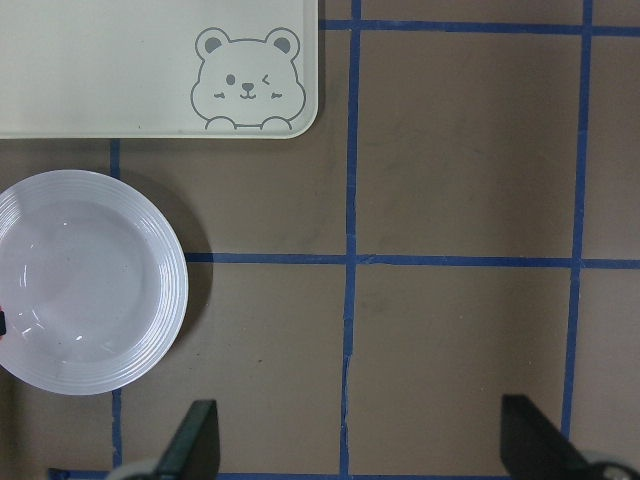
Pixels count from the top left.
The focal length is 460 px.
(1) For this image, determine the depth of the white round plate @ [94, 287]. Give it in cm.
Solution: 48.0 cm
